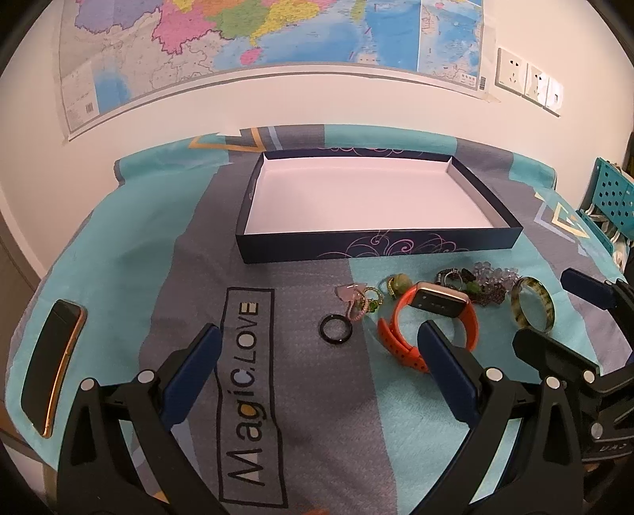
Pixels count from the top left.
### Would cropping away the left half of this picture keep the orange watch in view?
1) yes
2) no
1

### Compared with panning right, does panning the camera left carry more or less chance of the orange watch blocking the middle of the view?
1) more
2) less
2

